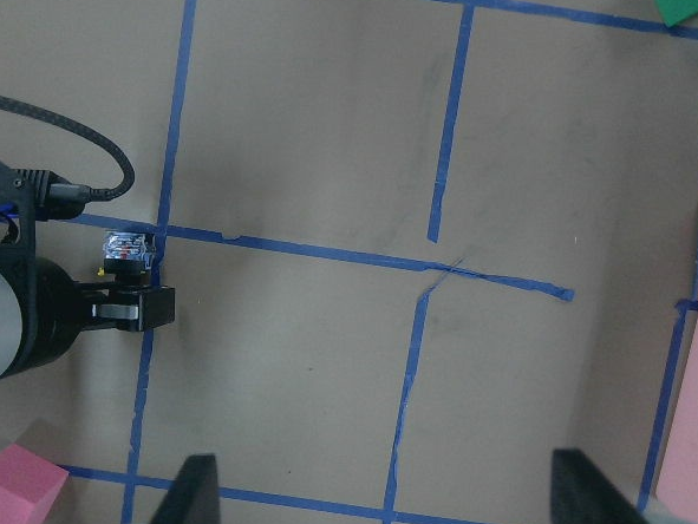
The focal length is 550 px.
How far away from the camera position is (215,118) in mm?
486

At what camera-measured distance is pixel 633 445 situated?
513mm

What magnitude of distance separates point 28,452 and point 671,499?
588 mm

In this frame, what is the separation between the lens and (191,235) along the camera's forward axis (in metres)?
0.493

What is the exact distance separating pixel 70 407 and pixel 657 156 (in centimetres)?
58.2

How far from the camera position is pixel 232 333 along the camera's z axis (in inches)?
19.67

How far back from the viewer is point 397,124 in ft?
1.605

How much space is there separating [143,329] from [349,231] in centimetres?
20.0

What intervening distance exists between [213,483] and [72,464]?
1.467 feet

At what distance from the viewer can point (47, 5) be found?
1.562 feet

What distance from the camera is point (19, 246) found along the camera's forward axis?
1.031 feet

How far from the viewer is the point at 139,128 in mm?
485

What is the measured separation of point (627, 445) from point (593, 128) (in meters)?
0.295

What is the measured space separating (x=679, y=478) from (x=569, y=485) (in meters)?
0.444

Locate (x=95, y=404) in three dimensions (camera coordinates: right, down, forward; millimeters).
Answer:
(-235, 132, 502)

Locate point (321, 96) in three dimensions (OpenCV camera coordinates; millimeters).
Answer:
(-24, -147, 486)

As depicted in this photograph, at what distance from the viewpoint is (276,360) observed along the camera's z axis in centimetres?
50.2

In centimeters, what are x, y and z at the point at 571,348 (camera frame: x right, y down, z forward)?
(20.4, 8.0, 50.6)
